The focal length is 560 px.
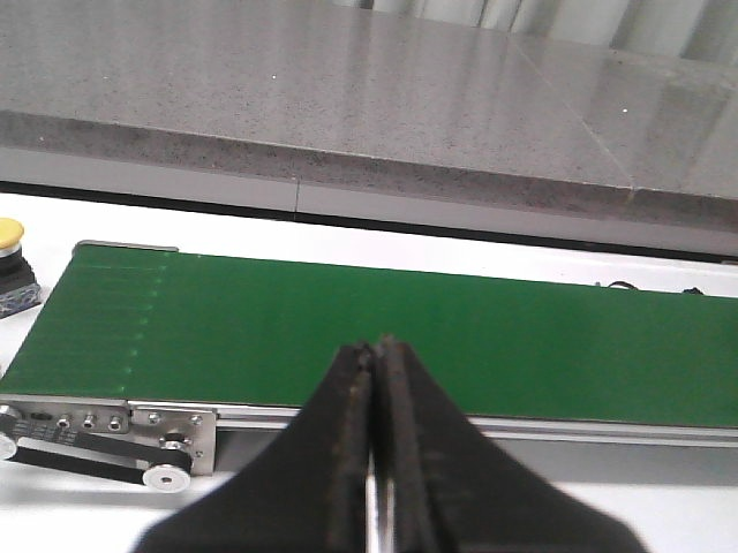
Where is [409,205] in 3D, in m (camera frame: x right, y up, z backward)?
(0.046, 0.052, -0.645)

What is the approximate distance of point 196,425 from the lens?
13.95 inches

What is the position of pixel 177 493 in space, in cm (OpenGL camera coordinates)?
(-12.6, -15.9, -37.2)

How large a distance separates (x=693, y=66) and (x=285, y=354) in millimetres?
1155

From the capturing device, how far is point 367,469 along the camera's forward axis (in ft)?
0.26

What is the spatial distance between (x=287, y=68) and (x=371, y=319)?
1.522 feet

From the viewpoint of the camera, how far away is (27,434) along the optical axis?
31.9 cm

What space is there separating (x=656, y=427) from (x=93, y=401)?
14.43 inches

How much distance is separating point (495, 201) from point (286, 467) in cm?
59.1

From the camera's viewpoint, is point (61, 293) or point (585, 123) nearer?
point (61, 293)

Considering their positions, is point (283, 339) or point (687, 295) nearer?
point (283, 339)

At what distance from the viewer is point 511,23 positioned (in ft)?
3.74

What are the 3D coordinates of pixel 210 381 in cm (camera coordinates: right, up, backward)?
(-10.2, -8.4, -36.3)

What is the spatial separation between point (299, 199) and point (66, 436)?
0.36 meters

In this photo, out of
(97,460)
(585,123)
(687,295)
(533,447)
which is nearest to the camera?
(97,460)

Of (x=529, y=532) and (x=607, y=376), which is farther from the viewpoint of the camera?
(x=607, y=376)

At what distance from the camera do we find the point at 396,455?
3.12 inches

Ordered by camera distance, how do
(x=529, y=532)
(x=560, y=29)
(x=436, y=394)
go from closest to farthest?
(x=529, y=532) → (x=436, y=394) → (x=560, y=29)

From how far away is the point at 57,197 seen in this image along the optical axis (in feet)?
2.00

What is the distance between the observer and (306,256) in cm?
59.4

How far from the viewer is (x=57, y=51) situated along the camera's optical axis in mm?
681

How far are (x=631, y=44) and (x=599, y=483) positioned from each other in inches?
43.07

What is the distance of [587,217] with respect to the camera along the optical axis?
65.5cm
